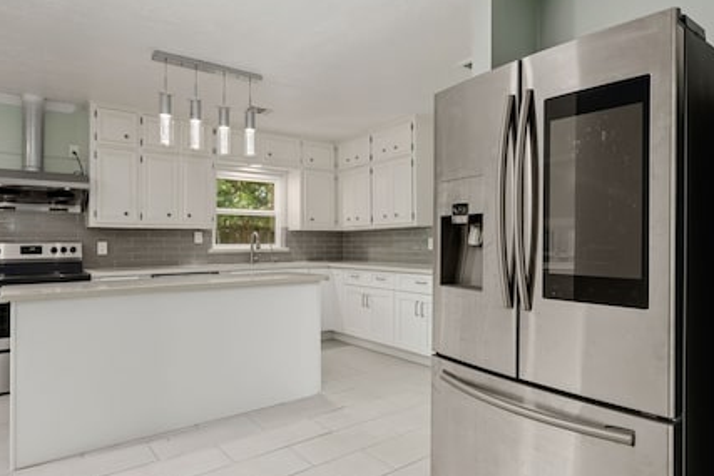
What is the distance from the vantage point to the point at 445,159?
77.8 inches

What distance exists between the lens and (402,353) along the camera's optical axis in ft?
16.2

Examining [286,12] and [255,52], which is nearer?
[286,12]

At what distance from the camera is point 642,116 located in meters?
1.32

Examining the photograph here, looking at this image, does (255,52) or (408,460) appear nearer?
(408,460)

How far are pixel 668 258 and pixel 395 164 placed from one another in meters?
4.33

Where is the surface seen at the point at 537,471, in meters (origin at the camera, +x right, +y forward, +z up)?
(0.60, 1.53, -0.77)

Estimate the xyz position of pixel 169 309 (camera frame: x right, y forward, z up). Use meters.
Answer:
(-1.16, 3.16, -0.46)

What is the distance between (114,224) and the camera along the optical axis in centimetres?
490

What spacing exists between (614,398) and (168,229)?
4.96 metres

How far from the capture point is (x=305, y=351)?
147 inches

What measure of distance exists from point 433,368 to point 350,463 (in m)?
0.93

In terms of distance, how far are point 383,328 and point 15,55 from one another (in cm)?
376

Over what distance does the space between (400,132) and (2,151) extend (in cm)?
373

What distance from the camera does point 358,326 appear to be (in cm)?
549

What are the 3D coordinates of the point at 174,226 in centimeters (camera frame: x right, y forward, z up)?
(-186, 523, 11)

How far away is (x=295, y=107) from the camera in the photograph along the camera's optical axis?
16.1ft

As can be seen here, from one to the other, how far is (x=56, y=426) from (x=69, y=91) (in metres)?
2.96

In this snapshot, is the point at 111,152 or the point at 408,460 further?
the point at 111,152

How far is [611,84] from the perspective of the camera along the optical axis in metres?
1.39

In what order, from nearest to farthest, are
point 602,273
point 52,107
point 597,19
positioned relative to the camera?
point 602,273 < point 597,19 < point 52,107

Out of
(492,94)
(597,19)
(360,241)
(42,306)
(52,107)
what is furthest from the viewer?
(360,241)

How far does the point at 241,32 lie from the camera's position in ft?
10.5
